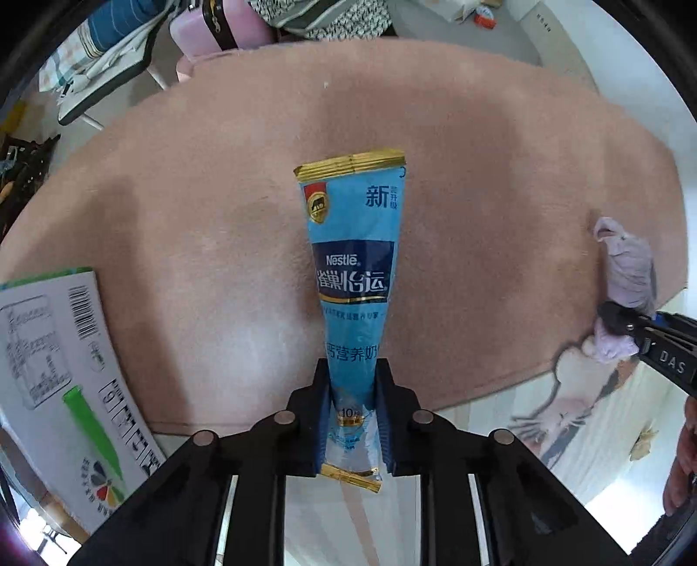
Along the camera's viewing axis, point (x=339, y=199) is 0.072 m out.
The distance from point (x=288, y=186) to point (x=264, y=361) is 0.096 m.
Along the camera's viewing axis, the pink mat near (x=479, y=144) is 0.131 m out.
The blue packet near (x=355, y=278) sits 0.079 m from the camera.
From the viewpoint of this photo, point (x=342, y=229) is 0.074 m away.
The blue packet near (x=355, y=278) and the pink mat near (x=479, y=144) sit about 0.128 m from each other.
